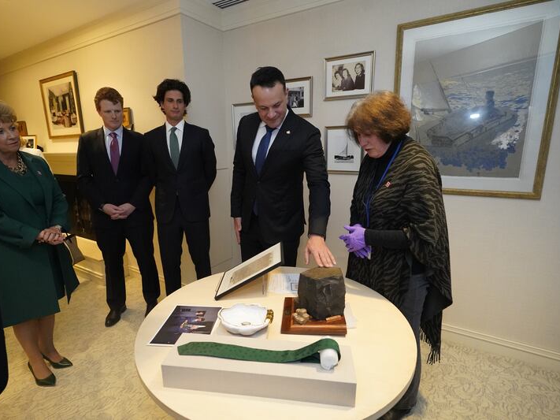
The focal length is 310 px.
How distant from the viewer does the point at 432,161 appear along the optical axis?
127cm

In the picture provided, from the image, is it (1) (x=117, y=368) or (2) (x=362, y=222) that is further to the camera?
(1) (x=117, y=368)

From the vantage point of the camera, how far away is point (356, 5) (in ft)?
7.24

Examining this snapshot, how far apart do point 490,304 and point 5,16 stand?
4617 millimetres

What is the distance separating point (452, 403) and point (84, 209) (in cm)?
385

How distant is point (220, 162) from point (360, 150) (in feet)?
4.38

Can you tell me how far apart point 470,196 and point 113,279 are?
2.71 metres

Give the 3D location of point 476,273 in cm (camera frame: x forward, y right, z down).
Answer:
(214, 134, 43)

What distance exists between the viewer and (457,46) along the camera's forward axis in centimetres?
195

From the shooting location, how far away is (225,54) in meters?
2.84

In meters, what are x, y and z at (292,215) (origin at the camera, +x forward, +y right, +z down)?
(1.84, 0.07, 0.03)

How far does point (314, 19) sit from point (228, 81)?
95 centimetres

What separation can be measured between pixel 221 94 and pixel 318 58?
988 millimetres

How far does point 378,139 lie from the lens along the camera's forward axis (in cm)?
133

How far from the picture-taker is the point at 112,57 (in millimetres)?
2849

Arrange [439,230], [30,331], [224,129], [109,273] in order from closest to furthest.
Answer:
1. [439,230]
2. [30,331]
3. [109,273]
4. [224,129]

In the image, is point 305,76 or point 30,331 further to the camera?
point 305,76

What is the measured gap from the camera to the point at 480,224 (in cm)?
208

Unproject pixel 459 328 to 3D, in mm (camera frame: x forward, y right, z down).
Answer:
(2259, 1292, 857)

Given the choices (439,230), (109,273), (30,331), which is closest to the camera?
(439,230)

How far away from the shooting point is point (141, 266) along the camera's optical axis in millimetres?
2402

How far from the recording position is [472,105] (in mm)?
1960

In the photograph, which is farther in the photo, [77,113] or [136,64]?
[77,113]
